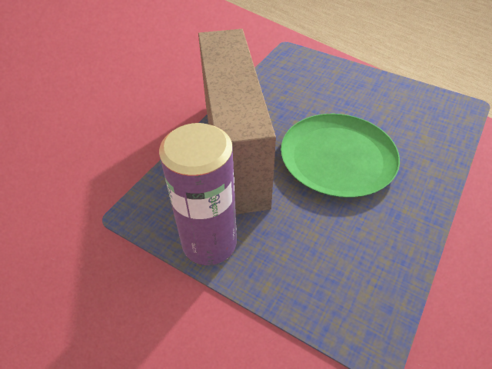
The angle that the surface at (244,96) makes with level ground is 0°.
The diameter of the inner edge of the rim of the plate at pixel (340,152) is 5 in.
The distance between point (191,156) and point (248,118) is 4 in.
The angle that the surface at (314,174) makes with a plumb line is 90°.
